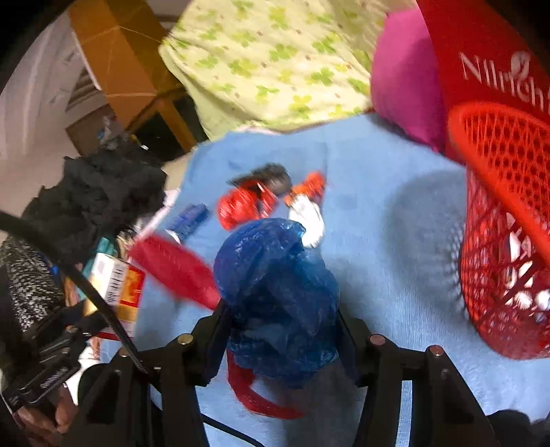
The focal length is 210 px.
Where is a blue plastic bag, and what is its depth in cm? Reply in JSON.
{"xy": [279, 291], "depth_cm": 9.4}
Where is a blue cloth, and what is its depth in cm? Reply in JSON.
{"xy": [394, 204], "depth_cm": 24.4}
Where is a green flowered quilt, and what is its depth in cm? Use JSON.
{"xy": [281, 65], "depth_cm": 69.3}
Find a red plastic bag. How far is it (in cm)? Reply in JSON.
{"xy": [171, 263], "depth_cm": 13.8}
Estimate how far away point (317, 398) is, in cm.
13.5
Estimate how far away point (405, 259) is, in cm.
18.9
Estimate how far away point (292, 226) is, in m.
0.107
